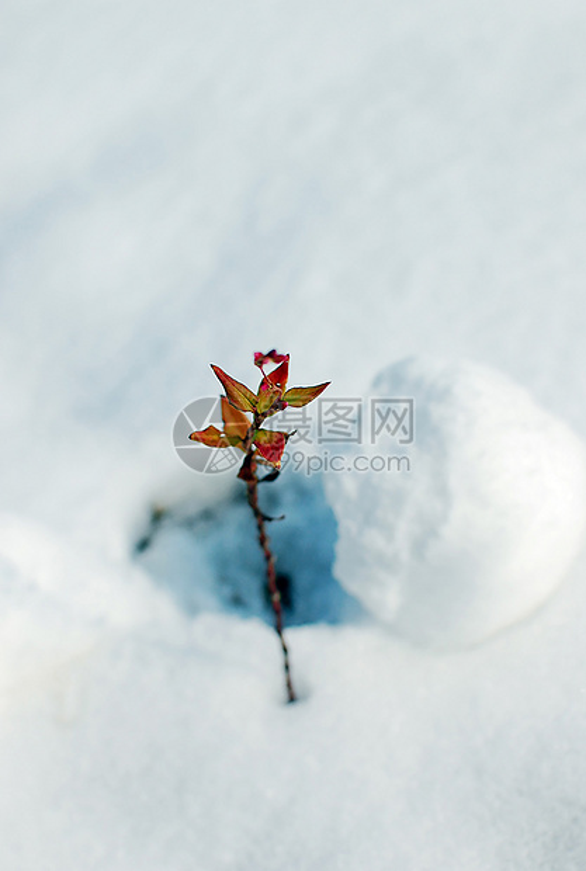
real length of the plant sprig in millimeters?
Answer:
103
